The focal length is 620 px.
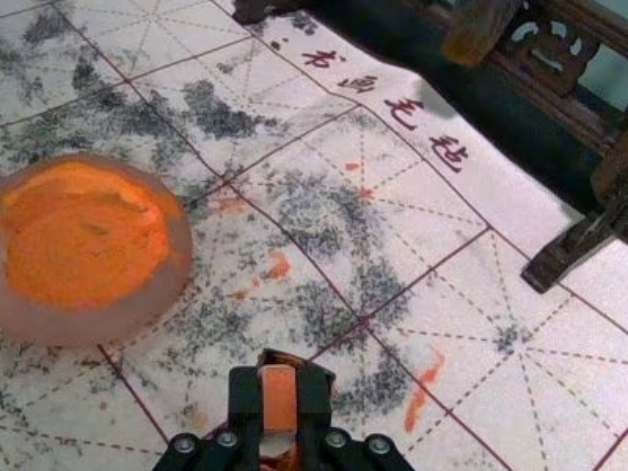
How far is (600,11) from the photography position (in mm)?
281

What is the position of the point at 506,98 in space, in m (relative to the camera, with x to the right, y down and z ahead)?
(0.121, -0.088, 0.402)

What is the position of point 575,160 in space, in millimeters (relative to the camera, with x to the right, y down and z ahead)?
(151, -44, 375)

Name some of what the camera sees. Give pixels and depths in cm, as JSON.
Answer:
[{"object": "small orange-ended block", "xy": [281, 399], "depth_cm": 15.4}]

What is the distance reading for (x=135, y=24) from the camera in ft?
1.283

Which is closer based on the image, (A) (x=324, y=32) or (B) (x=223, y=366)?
(B) (x=223, y=366)

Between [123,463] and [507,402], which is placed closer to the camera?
[123,463]

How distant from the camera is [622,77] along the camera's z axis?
1.346ft

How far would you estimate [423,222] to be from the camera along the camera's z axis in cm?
32.1

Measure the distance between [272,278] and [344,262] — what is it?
0.037 m

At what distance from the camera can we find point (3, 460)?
0.216 meters

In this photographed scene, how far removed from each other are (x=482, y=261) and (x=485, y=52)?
10.5 centimetres

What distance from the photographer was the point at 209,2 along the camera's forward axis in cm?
42.1

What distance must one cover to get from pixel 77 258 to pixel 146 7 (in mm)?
225

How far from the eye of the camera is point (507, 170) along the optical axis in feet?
1.180

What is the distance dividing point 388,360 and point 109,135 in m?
0.186

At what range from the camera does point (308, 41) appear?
41.0cm

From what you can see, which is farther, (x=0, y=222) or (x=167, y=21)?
(x=167, y=21)
